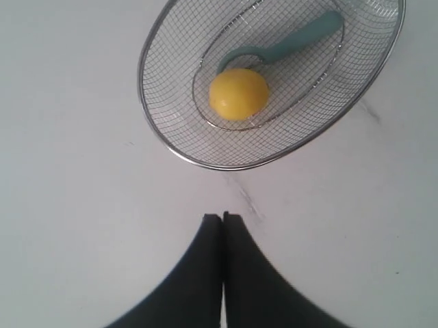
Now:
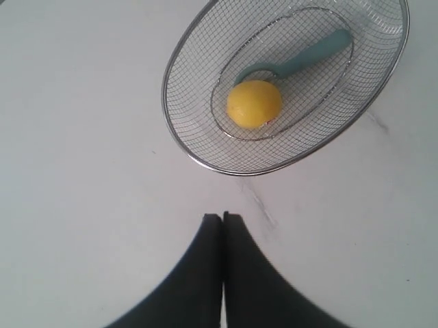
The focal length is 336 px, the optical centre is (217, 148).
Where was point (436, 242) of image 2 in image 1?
[425, 235]
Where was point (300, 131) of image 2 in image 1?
[289, 121]
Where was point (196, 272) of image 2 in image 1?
on the gripper
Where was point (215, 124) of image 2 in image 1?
[198, 113]
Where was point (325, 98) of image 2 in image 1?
[314, 85]
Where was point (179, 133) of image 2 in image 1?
[159, 124]
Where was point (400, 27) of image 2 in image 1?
[395, 10]
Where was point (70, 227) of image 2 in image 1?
[40, 227]
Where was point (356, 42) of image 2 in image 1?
[347, 24]
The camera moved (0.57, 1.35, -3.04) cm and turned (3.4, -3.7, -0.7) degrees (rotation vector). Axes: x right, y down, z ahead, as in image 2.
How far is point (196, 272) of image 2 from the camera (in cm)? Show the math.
In image 1: it moves with the camera, so can't triangulate
Depth by eye ≈ 8.0 cm
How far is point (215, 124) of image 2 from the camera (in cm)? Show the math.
In image 1: (198, 113)
Lens distortion: small
Without the rotation = (198, 113) rotated by (-3.4, 3.7, 0.7) degrees = (220, 133)
Disparity in y = 133 − 124 = 9 px, too small to triangulate
Depth by eye ≈ 44.7 cm
